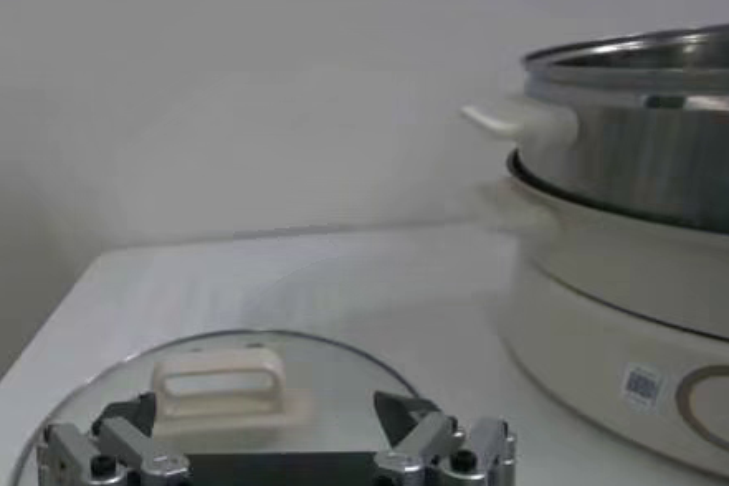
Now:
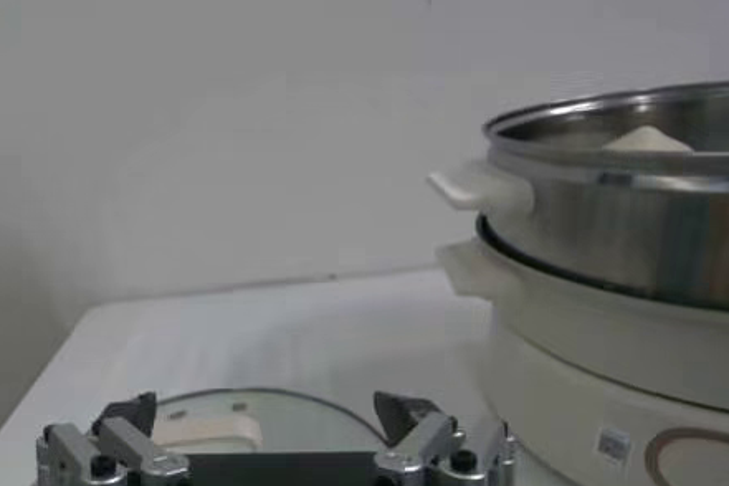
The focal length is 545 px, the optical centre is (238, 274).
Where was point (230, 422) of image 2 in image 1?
[249, 355]
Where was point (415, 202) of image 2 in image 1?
[435, 152]
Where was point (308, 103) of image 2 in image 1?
[329, 44]
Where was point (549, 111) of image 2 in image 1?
[593, 49]
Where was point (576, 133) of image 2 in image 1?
[614, 72]
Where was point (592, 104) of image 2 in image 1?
[639, 43]
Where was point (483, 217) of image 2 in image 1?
[515, 155]
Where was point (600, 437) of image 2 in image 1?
[630, 376]
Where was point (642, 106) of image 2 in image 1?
[690, 46]
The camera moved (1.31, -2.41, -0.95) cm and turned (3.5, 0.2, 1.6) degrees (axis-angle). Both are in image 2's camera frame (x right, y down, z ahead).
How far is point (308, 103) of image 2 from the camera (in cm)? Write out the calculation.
Match in image 1: (329, 44)
Lens distortion: small
Corrected for the turn = (329, 44) rotated by (-3.5, -0.2, -1.6) degrees = (319, 80)
Shift in y = 80 - 103 = -23 px
Pixels from centre = 80 - 274 = -194 px
Depth = (focal length × move down - pixels from centre × move ahead) / shift = (545 × (-2.41) - (-194) × (-0.95)) / (-23) = (-1313.45 - 184.3) / (-23) = -1497.75 / (-23) = 65.1 cm
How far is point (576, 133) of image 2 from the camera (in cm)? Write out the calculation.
Match in image 1: (614, 72)
Lens distortion: small
Corrected for the turn = (614, 72) rotated by (-3.5, -0.2, -1.6) degrees = (598, 99)
Shift in y = 99 - 133 = -34 px
Pixels from centre = 99 - 274 = -175 px
Depth = (focal length × move down - pixels from centre × move ahead) / shift = (545 × (-2.41) - (-175) × (-0.95)) / (-34) = (-1313.45 - 166.25) / (-34) = -1479.7 / (-34) = 43.5 cm
